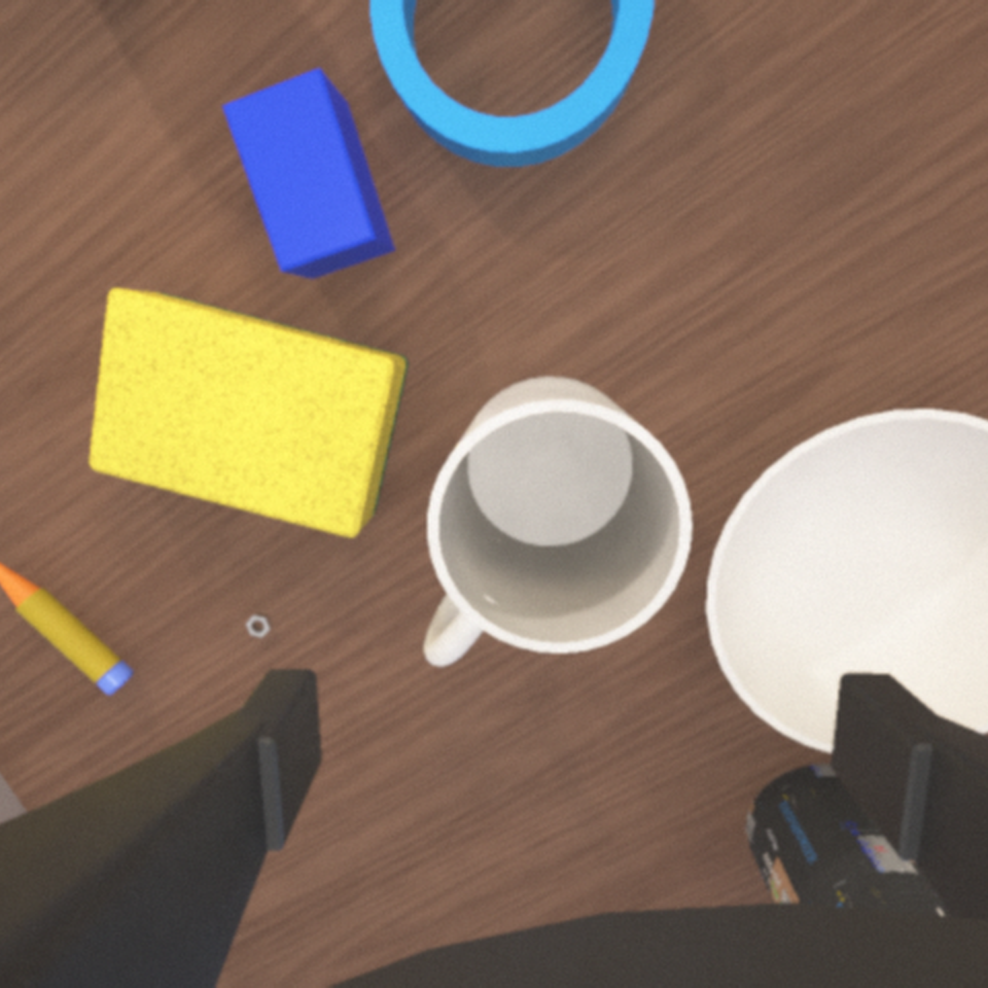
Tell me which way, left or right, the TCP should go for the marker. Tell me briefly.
Hmm, left.

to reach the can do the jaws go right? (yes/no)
Yes.

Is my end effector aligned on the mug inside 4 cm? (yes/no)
Yes.

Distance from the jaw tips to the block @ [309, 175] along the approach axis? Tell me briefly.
Roughly 16.2 cm.

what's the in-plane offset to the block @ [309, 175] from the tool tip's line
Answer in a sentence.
8.1 cm to the left and 11.5 cm up should do it.

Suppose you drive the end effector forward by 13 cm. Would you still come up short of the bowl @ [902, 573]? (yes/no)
Yes.

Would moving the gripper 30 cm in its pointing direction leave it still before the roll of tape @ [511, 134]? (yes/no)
No.

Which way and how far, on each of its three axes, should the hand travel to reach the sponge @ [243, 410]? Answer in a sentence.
I'd say 11.2 cm to the left, 3.2 cm up and 16.8 cm forward.

